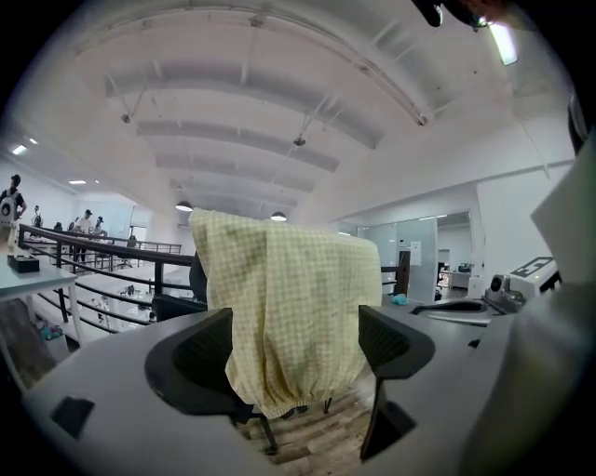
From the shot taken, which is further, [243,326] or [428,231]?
[428,231]

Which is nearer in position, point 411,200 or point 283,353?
point 283,353

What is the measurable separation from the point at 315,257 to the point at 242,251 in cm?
6.8

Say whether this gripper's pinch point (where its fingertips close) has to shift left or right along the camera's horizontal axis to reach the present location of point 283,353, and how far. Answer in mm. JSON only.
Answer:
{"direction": "left", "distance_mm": 21}

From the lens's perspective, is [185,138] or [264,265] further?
[185,138]

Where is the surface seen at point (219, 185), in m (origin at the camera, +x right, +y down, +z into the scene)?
(-2.664, -1.836, 4.266)

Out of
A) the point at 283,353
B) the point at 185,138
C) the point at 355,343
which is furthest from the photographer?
the point at 185,138

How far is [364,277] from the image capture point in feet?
0.50

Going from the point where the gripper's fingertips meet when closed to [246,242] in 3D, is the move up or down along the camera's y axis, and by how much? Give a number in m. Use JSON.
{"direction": "up", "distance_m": 0.051}

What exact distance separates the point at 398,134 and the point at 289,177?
3032 mm

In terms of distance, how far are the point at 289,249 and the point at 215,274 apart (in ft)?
0.25

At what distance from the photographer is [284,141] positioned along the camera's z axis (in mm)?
2877

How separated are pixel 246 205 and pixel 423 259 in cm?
641.4

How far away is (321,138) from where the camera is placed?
271.0cm

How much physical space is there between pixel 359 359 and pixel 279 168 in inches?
166.93

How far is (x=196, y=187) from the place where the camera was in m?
4.22

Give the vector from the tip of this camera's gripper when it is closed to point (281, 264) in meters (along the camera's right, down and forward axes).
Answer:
(-0.022, -0.031, 0.013)

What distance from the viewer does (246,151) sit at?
10.137 ft

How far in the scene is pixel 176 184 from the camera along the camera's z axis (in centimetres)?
393.6

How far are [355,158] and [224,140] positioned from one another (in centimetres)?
317.5

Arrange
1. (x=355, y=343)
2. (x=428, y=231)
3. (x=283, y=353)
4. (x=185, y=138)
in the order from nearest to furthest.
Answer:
(x=283, y=353)
(x=355, y=343)
(x=185, y=138)
(x=428, y=231)

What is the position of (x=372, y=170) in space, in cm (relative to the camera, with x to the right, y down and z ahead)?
(158.4, -147.6, 264.4)

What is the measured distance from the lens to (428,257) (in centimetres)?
292.6

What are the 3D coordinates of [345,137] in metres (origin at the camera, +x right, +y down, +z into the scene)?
(0.978, -2.131, 2.478)

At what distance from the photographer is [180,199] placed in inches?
178.13

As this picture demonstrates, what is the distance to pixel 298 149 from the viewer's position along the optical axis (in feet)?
10.10

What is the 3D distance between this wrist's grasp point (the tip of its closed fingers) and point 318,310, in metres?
0.02
